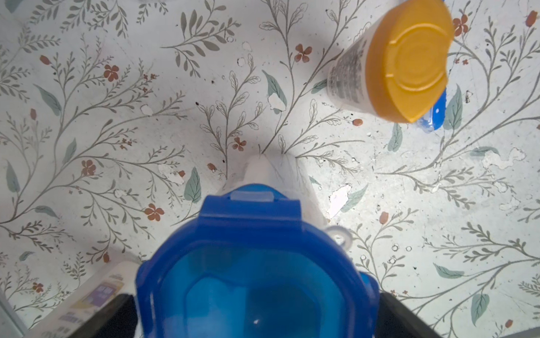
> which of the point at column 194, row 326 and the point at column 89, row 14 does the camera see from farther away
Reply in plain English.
Of the two, the point at column 194, row 326 and the point at column 89, row 14, the farther is the point at column 89, row 14.
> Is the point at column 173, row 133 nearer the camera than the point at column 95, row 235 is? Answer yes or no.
Yes.
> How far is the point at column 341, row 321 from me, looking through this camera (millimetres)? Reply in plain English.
Seen from the camera, the point at column 341, row 321 lies at a depth of 83 mm.
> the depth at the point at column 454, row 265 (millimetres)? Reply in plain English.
The camera sees the point at column 454, row 265 at a depth of 228 mm.
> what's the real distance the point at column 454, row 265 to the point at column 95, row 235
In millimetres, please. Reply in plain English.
The estimated distance from the point at column 95, row 235 to the point at column 454, row 265 is 353 mm.
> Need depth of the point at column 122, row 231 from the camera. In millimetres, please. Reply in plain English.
The depth at the point at column 122, row 231 is 252 mm.
